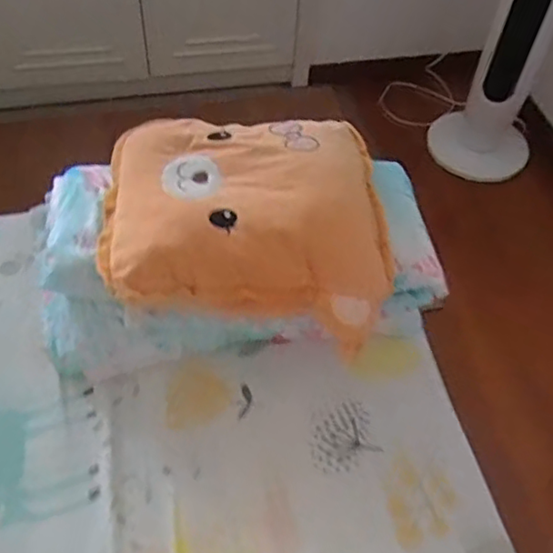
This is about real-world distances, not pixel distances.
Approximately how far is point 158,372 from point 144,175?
0.843 ft

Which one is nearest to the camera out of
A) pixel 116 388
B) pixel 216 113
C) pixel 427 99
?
pixel 116 388

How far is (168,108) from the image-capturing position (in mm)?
1706

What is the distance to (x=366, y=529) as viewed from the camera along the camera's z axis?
29.14 inches

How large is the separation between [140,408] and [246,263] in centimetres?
25.0

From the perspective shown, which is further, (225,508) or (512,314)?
(512,314)

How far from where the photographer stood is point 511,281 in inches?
59.55

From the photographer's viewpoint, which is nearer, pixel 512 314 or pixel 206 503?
pixel 206 503

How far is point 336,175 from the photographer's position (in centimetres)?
80.1

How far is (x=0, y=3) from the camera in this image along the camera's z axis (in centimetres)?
162.3

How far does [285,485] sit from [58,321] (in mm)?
348

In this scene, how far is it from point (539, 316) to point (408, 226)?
0.80 m

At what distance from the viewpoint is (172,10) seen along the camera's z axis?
1646 mm

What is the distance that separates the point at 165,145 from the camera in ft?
2.71

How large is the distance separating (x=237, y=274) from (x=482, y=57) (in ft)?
4.48

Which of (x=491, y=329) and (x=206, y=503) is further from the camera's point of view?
(x=491, y=329)

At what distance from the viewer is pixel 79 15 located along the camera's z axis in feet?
5.48

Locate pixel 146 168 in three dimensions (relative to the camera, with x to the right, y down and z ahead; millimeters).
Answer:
(-167, -139, 797)

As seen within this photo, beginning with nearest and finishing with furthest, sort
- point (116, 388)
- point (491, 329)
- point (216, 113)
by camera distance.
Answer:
point (116, 388) → point (491, 329) → point (216, 113)

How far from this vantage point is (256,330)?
0.80 metres

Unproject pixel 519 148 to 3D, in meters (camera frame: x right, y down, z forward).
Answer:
(0.695, -0.365, 1.786)

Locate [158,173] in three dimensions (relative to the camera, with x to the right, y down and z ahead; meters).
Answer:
(-0.150, -0.132, 0.791)

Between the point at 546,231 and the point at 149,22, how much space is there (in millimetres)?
1170
